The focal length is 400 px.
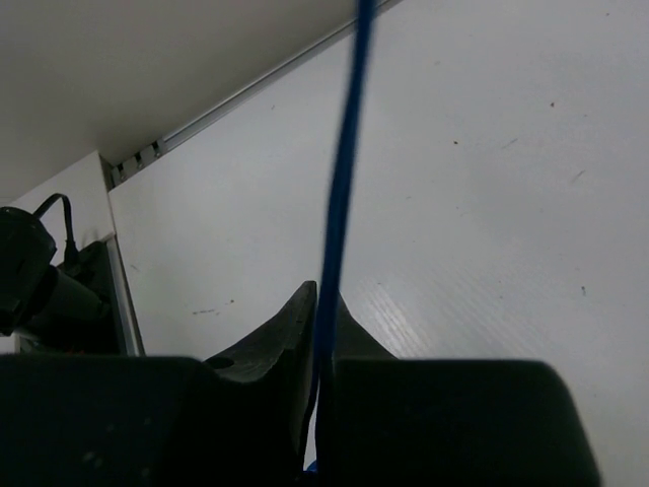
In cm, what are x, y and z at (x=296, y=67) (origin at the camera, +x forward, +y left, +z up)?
(56.4, 5.2, 24.6)

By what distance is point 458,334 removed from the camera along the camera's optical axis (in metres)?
0.274

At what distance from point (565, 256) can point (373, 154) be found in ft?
0.648

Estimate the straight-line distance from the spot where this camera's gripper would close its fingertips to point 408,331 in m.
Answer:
0.157

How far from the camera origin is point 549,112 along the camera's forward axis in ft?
1.180

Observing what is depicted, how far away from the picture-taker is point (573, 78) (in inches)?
14.72

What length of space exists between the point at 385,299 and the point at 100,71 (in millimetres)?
482

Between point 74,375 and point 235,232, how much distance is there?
0.375 metres

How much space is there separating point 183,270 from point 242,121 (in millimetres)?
218

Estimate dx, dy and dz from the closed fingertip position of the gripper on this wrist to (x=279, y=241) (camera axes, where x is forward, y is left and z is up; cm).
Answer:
(22.4, 4.5, 1.8)

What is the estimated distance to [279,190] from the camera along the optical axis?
16.27 inches

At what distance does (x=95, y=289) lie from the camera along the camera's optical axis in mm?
392

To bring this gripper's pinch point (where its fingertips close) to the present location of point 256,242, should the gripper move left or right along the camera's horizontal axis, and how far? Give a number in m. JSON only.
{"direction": "left", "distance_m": 0.068}

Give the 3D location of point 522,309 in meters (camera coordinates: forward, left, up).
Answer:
(0.270, -0.129, -0.047)

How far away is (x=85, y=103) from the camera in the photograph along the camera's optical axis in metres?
0.528

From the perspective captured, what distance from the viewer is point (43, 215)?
20.37 inches

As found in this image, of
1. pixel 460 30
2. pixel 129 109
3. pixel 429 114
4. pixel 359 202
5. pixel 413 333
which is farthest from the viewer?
pixel 129 109

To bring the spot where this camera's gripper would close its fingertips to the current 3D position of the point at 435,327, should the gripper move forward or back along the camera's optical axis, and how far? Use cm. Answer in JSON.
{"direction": "forward", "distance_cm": 13.3}

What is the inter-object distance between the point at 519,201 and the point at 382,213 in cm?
11.2

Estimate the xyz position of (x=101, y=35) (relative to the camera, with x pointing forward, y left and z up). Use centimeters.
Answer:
(49.1, 28.9, 25.7)

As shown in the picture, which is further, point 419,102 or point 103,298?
point 419,102

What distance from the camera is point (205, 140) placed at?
0.510 meters

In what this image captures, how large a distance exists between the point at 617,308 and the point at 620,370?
40mm

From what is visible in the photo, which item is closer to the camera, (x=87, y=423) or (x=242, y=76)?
(x=87, y=423)

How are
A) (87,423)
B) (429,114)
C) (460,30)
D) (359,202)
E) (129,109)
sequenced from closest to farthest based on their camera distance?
(87,423), (359,202), (429,114), (460,30), (129,109)

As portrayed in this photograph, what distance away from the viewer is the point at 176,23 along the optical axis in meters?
0.520

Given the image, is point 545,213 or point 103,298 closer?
point 545,213
